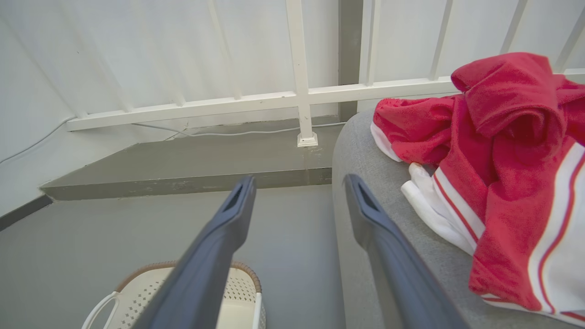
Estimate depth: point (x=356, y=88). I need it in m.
~0.676 m.
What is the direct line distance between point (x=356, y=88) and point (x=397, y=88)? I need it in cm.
~12.1 cm.
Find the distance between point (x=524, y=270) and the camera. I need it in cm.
~13.9 cm.
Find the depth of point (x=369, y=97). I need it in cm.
~68.9 cm.
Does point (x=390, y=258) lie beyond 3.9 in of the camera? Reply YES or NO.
NO.
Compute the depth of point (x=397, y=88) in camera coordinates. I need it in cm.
~66.5 cm.
